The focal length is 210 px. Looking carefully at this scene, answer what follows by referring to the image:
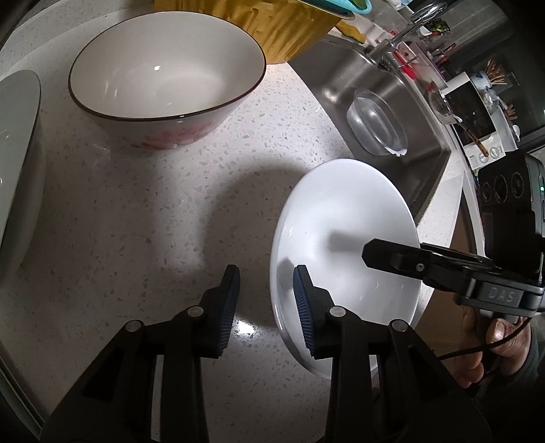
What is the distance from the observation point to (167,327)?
0.064m

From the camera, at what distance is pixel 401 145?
26.27 inches

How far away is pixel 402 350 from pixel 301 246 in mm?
99

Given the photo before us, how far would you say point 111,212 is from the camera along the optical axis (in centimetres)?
12.8

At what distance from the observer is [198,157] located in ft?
0.539

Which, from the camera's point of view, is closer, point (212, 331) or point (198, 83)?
point (212, 331)

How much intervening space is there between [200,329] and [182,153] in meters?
0.143

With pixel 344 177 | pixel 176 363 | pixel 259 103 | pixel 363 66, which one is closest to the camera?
pixel 176 363

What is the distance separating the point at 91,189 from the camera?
0.126m

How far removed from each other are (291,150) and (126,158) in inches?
5.91

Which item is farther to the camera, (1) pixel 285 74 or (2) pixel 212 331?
(1) pixel 285 74

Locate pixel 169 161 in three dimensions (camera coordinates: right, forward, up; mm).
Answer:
(-80, 155, 52)

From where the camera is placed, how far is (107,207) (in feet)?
0.420

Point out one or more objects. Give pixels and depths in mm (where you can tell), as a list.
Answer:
- white bowl (344, 238): 158 mm
- grey bowl (17, 170)

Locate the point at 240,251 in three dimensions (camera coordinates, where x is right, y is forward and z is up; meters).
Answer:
(-0.021, 0.165, -0.021)

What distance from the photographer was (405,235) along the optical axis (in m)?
0.151

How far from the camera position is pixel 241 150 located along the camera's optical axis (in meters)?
0.177

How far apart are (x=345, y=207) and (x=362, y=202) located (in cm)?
1.6
